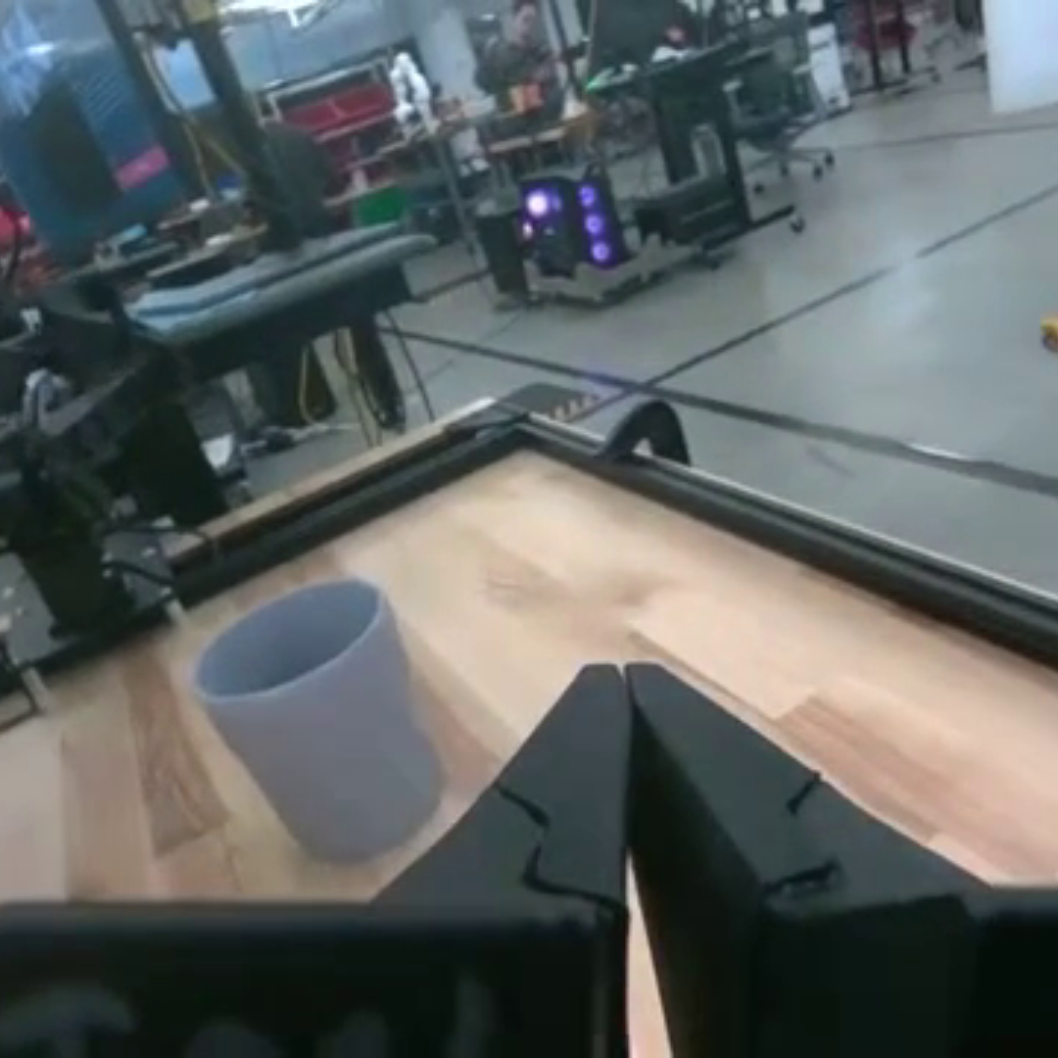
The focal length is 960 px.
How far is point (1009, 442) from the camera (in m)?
2.40
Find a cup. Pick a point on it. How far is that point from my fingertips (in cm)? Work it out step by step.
Where the fingertips would meet: pixel (617, 695), depth ~ 10.9 cm
Cup: pixel (330, 709), depth ~ 37.4 cm
Forward = object depth - fingertip depth = 37.4 - 10.9 = 26.5 cm
Right of the fingertips ~ -8.7 cm
Down from the fingertips ~ 5.1 cm
Straight-line distance = sqrt(forward**2 + right**2 + down**2) = sqrt(26.5**2 + (-8.7)**2 + 5.1**2) = 28.4 cm
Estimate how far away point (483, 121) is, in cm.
502.4
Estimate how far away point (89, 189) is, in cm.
102.9
